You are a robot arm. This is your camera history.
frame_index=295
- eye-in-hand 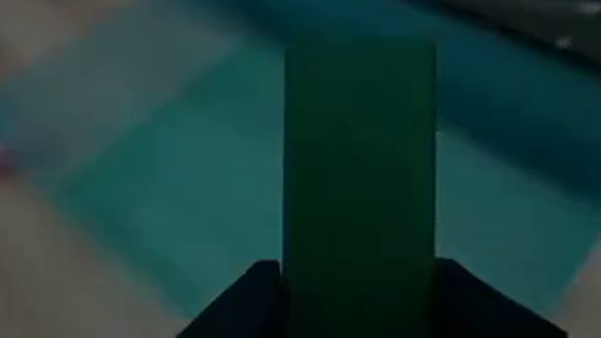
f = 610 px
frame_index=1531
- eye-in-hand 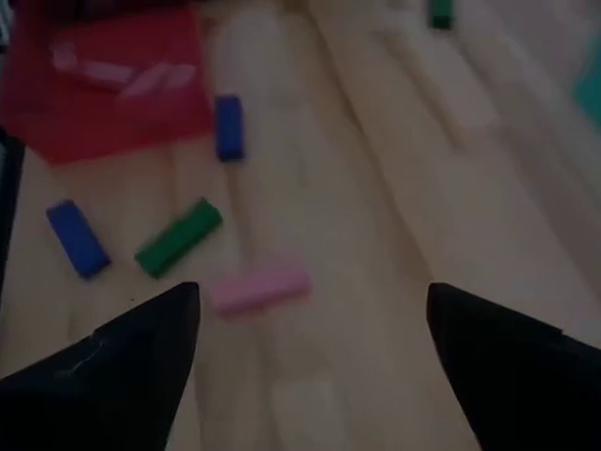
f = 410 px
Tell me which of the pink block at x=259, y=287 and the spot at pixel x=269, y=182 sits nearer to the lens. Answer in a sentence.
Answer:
That would be the pink block at x=259, y=287.
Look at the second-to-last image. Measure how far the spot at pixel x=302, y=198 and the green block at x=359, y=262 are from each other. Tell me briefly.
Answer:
Close to 1.3 cm.
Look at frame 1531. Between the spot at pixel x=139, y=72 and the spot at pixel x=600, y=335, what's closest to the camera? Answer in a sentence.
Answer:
I'd say the spot at pixel x=600, y=335.
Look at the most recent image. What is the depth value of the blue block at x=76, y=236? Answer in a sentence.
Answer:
I'd say 32.4 cm.
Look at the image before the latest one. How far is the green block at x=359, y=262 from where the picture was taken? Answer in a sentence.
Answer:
The green block at x=359, y=262 sits about 9.3 cm away.
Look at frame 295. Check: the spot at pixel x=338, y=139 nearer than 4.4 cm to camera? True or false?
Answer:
False
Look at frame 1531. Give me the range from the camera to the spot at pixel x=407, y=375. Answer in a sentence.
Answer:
The spot at pixel x=407, y=375 sits about 27.9 cm away.
